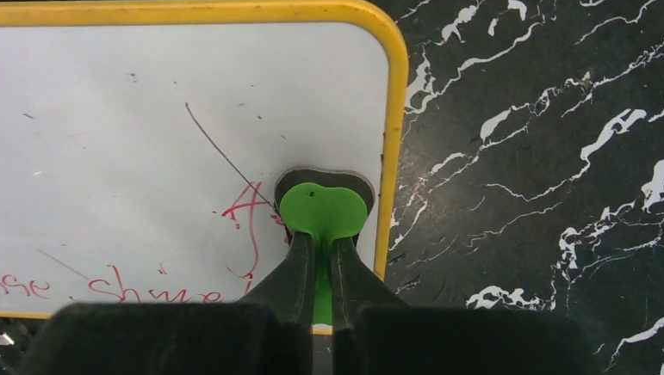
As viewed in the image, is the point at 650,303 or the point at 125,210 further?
the point at 650,303

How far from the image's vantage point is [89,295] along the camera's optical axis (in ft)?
0.746

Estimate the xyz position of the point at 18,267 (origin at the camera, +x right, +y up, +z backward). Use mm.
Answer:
(-178, -45, -208)

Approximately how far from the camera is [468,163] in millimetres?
260

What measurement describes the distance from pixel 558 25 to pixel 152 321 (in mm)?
298

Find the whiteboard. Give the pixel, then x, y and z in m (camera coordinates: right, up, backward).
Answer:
(136, 125), at (-0.071, 0.023, -0.134)

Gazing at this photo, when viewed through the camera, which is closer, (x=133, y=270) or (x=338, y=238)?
(x=338, y=238)

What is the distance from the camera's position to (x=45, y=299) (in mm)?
235

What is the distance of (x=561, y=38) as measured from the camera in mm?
250

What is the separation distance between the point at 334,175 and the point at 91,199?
11.3 centimetres

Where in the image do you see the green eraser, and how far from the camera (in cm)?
(323, 213), 12.9 cm

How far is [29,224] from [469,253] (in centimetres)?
26.4

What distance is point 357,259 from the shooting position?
0.356 ft

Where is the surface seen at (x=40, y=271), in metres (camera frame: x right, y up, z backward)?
(-0.167, -0.048, -0.210)

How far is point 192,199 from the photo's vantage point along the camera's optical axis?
0.525 feet

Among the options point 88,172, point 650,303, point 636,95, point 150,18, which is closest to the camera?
point 150,18

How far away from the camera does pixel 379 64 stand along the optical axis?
111 mm

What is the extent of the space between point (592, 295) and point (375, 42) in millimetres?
274

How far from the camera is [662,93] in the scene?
0.256m
